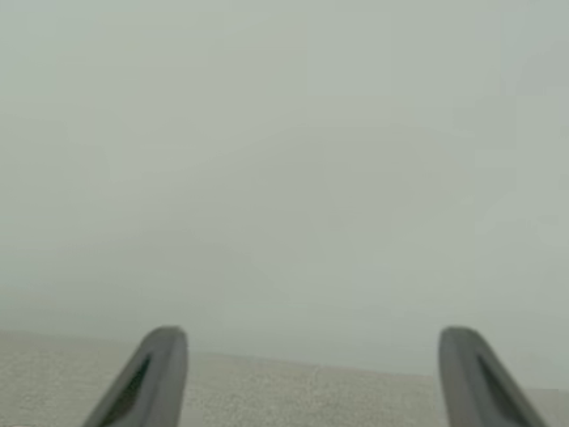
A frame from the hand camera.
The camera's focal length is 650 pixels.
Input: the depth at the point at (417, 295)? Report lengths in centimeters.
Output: 56.4 cm.
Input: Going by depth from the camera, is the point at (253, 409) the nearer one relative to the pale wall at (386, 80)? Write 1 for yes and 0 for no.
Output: 1
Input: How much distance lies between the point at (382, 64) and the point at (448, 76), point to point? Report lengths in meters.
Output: 0.052 m.
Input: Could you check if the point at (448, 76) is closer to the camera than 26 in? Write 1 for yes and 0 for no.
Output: 1
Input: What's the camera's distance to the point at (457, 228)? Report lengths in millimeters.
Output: 542 mm.
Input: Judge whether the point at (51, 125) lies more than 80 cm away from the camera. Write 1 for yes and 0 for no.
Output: 0
